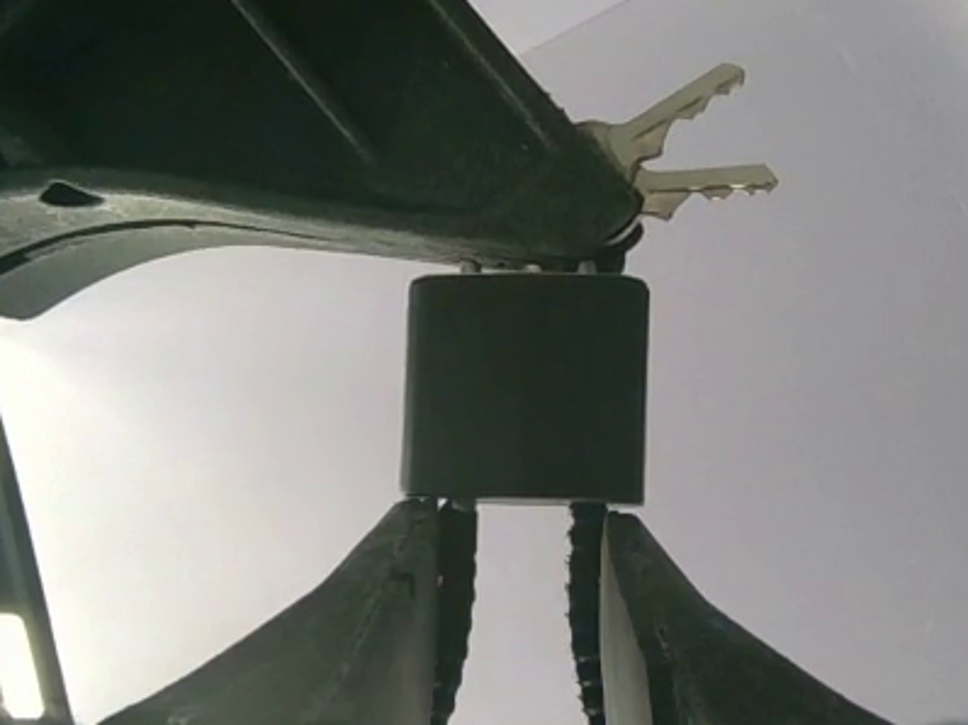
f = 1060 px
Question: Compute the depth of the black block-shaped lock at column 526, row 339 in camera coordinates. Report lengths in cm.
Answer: Maybe 13.9 centimeters.

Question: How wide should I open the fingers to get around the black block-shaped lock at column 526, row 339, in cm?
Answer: It measures about 3.2 centimeters.

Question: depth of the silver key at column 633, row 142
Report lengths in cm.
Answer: Looks like 14.8 centimeters.

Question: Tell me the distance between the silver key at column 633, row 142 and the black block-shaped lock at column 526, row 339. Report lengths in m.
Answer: Around 0.033 meters.

